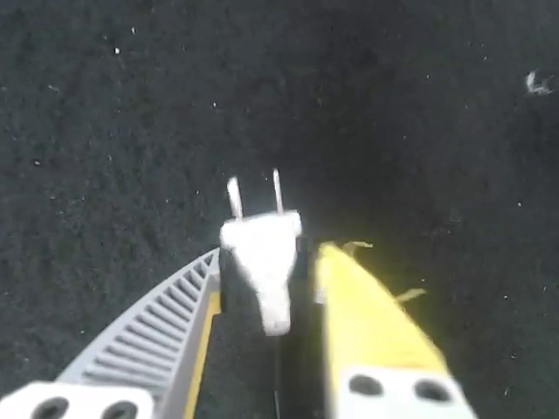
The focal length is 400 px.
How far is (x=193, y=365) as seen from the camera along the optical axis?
3.58 inches

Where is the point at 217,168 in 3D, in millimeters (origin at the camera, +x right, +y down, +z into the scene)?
(-22, -15, 174)

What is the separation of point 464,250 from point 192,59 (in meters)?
0.151

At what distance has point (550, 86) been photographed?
0.202 meters

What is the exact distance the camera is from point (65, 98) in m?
0.168

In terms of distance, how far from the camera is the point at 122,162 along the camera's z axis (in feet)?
0.551

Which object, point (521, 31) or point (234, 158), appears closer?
point (234, 158)

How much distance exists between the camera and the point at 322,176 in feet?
0.590

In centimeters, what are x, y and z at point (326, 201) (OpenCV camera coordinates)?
(2.6, -0.1, 17.9)

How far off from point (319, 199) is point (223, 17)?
94mm

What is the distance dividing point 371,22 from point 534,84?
8.9cm

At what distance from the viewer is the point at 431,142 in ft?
0.620

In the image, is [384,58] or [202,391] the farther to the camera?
[384,58]

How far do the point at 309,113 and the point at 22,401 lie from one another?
0.150 meters

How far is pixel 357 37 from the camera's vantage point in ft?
0.623

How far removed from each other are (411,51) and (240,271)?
13.9 cm

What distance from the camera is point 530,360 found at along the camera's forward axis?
0.183 m

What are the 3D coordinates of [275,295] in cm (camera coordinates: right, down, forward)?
(0.2, 2.9, 12.7)

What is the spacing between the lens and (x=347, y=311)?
98mm

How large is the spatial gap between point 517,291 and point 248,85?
157 millimetres
